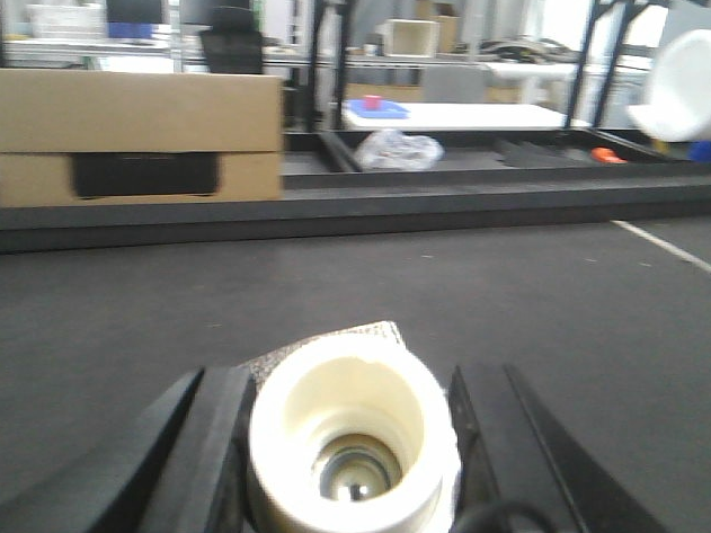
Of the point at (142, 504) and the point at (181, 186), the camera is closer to the point at (142, 504).
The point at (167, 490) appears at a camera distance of 7.7 centimeters.
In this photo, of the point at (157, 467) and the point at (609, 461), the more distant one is the point at (609, 461).
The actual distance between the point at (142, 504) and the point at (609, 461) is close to 62.2 centimeters.
